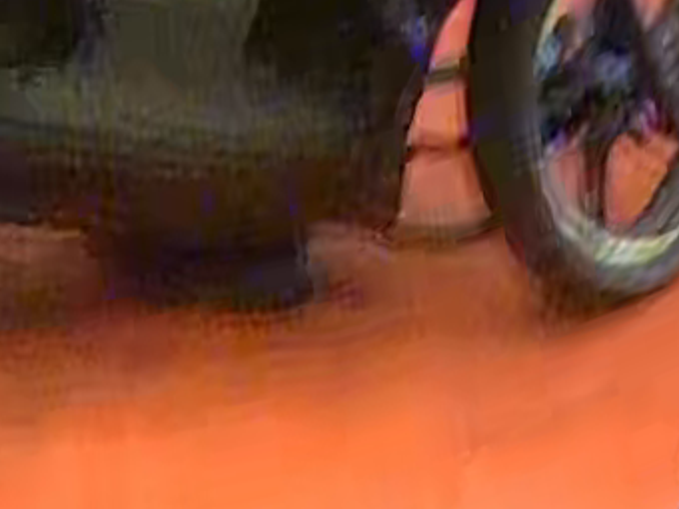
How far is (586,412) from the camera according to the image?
4.850 feet

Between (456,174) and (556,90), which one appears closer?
(556,90)

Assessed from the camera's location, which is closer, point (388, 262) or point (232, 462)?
point (232, 462)

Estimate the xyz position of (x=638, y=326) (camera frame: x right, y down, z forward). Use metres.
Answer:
(0.317, 0.076, 1.568)

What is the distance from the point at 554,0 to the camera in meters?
1.652

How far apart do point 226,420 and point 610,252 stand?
62.1 cm

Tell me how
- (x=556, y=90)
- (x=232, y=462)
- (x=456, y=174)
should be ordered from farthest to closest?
(x=456, y=174) → (x=556, y=90) → (x=232, y=462)

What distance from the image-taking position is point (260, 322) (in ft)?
5.226

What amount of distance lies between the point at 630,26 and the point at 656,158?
0.614ft

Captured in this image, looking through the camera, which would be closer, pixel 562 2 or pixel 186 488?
pixel 186 488

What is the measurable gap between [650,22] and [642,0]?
0.133 feet

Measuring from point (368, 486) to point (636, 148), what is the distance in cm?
65.0

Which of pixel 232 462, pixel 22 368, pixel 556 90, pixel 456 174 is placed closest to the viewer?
pixel 232 462

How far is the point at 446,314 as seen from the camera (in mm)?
1790

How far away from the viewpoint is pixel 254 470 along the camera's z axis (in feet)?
4.514

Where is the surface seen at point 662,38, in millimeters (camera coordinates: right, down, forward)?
(398, -266, 1817)

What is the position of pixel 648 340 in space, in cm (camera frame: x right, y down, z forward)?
(32.1, 8.9, 153.6)

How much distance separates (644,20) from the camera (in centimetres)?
179.1

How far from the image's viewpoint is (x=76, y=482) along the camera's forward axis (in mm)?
1394

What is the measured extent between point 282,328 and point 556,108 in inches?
16.46

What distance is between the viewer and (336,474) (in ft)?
4.507

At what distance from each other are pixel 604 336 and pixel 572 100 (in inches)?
12.71

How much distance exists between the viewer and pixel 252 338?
158.5 cm
